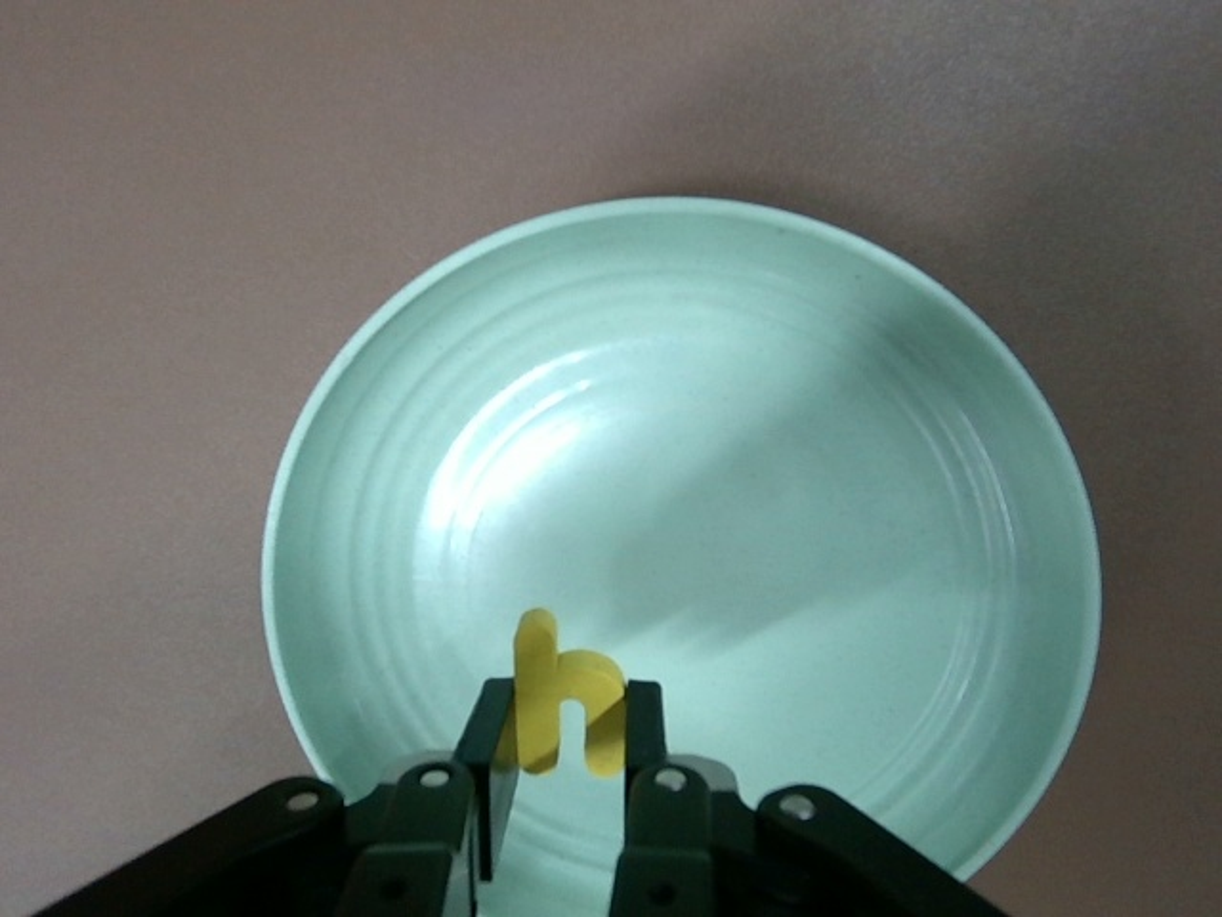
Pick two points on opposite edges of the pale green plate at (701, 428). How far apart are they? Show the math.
Physical size ≈ 19.0 cm
Edge pixels: (281, 464), (1098, 572)
Size in the image = √((1098 - 281)² + (572 - 464)²) = 824 px
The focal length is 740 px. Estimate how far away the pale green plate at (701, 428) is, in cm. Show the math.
Depth = focal length · physical size / size in the image = 740 · 19.0 / 824 = 17.1 cm
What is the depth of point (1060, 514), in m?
0.17
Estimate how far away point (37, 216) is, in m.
0.20
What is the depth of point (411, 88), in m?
0.18
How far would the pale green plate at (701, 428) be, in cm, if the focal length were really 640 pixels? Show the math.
Depth = focal length · physical size / size in the image = 640 · 19.0 / 824 = 14.8 cm
